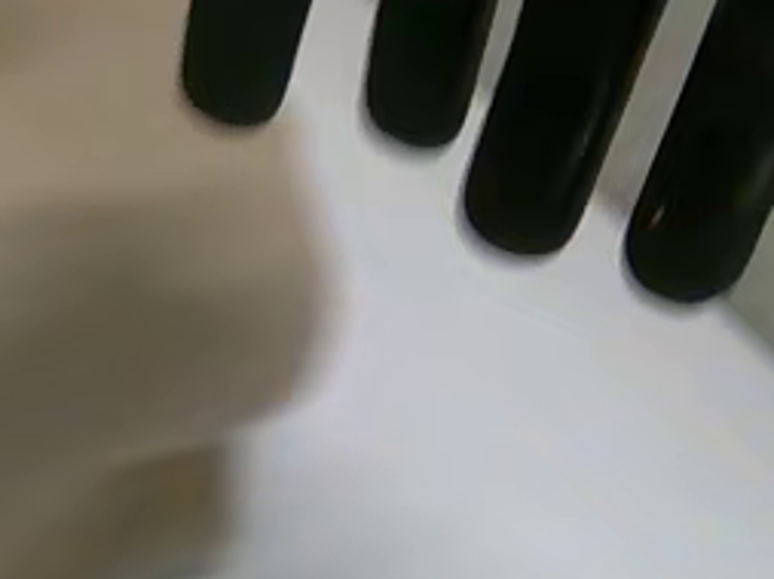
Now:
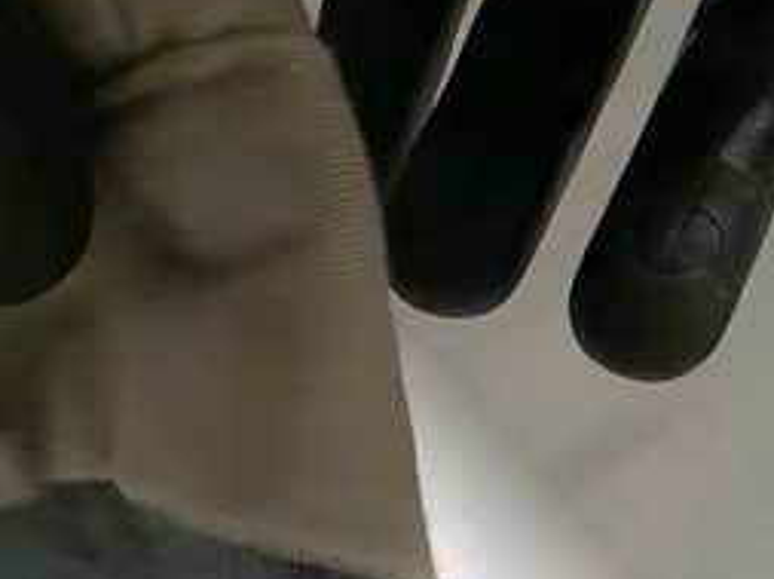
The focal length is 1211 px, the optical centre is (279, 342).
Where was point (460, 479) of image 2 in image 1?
out of view
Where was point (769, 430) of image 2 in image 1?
out of view
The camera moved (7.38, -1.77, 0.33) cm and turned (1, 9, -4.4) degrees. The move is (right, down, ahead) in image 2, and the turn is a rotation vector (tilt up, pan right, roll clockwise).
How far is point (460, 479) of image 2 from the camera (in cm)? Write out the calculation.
In image 1: out of view, so can't triangulate
Depth ≈ 64.0 cm
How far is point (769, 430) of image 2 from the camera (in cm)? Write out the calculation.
In image 1: out of view, so can't triangulate
Depth ≈ 57.2 cm
